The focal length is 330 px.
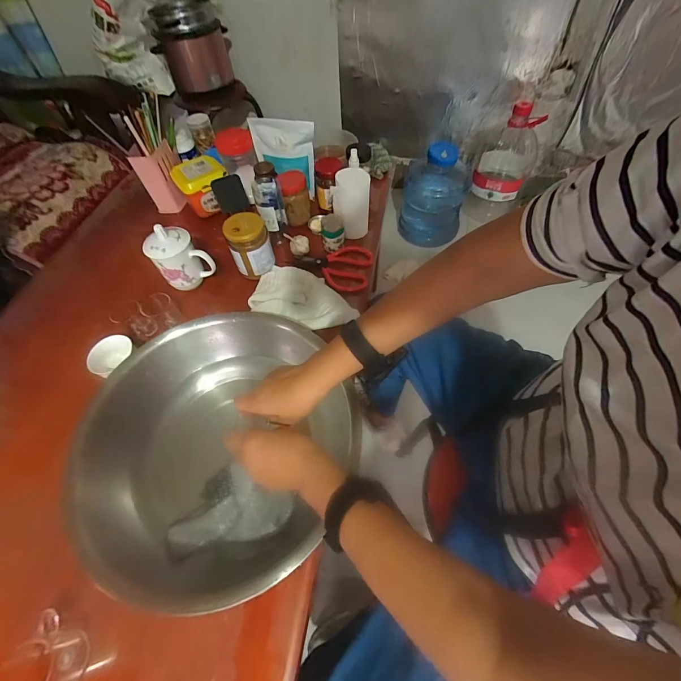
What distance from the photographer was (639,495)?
204 millimetres

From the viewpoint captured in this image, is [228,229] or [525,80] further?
[525,80]

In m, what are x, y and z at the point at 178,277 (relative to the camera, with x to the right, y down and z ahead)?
(-0.318, -0.124, 0.652)

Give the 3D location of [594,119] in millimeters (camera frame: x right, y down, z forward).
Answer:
(962, -835, 1258)

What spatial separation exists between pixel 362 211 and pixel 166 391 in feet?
1.69

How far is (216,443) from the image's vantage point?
52.0cm

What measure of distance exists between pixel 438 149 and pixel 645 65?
0.73 metres

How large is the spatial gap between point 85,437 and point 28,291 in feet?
1.56

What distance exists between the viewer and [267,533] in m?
0.44

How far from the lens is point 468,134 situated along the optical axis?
1.40 metres

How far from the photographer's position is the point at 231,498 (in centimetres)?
43.5

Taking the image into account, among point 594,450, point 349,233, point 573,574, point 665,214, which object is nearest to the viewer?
point 665,214

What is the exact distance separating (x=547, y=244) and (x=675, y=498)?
186 mm

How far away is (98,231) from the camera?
82.7 cm

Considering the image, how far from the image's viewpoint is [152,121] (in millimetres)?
684

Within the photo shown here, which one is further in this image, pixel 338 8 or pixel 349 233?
pixel 338 8

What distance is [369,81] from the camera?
1353 millimetres

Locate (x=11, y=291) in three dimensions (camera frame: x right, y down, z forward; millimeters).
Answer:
(-937, -139, 948)

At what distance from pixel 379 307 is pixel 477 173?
4.386 feet

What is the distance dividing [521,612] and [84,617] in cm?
52.1

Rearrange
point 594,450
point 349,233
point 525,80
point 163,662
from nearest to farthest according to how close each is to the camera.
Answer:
1. point 594,450
2. point 163,662
3. point 349,233
4. point 525,80

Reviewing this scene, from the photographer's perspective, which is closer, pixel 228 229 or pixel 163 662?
pixel 163 662

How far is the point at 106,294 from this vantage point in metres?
0.73
